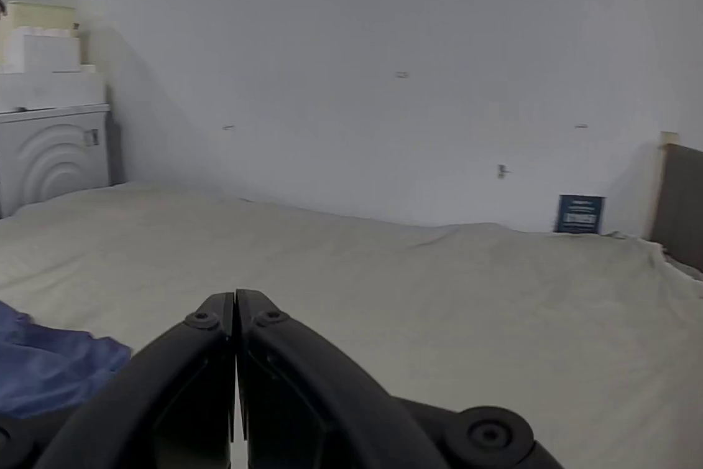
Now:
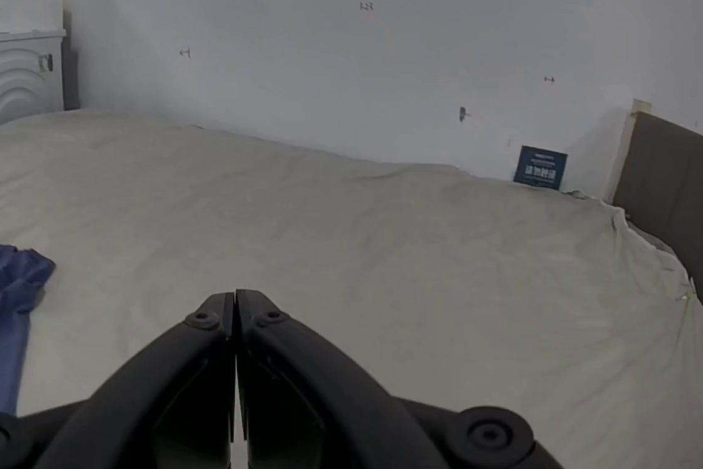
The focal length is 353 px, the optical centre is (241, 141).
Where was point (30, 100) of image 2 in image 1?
[77, 174]
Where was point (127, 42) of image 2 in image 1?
[171, 116]
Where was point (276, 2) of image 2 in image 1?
[316, 75]
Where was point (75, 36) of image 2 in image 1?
[117, 109]
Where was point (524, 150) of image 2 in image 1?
[563, 199]
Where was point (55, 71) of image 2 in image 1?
[100, 145]
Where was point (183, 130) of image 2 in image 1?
[231, 204]
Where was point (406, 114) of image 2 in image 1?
[448, 176]
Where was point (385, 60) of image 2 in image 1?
[424, 126]
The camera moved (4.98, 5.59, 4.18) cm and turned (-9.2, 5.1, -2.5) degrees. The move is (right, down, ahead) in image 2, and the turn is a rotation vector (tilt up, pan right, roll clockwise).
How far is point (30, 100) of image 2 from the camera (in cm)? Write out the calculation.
Same point in image 1: (77, 174)
Lens distortion: too large to triangulate
Depth by eye ≈ 129.1 cm
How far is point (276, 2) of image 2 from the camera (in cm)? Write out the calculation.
Same point in image 1: (316, 75)
Lens distortion: too large to triangulate
Depth by eye ≈ 109.9 cm
